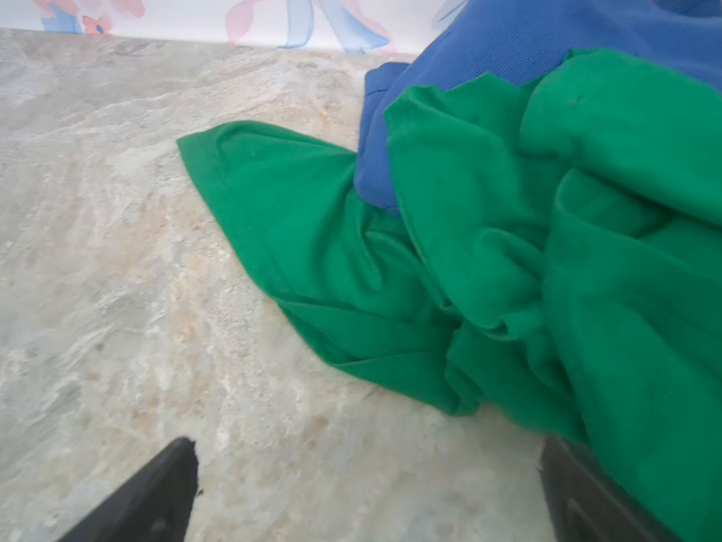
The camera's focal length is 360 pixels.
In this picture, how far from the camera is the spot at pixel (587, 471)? 7.7 cm.
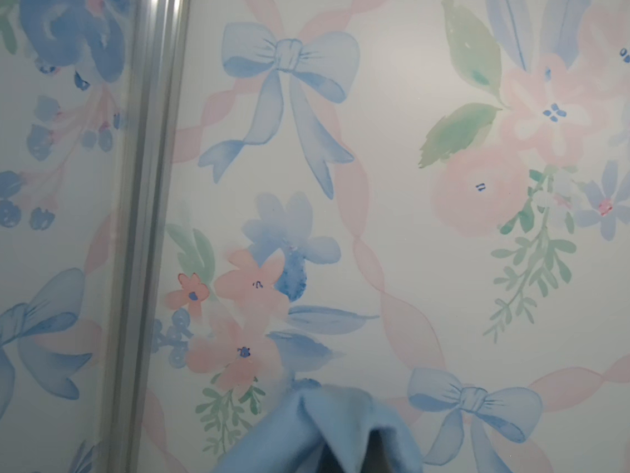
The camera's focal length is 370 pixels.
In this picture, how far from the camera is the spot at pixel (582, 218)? 33.7 cm.
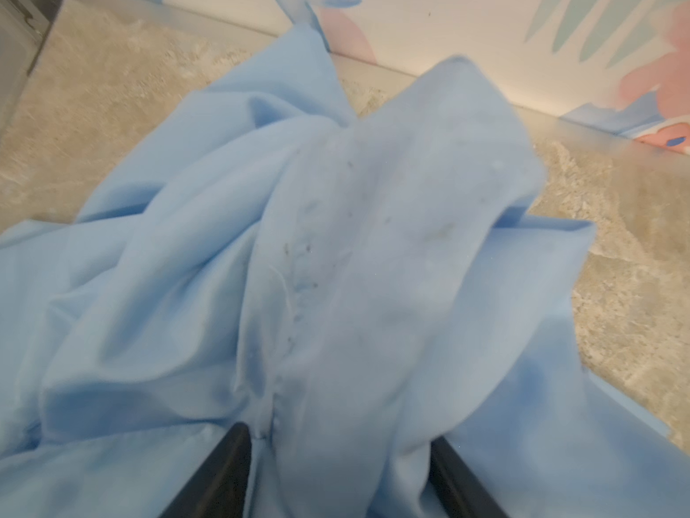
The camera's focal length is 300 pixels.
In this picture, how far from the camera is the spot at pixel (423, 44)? 18.2 cm.
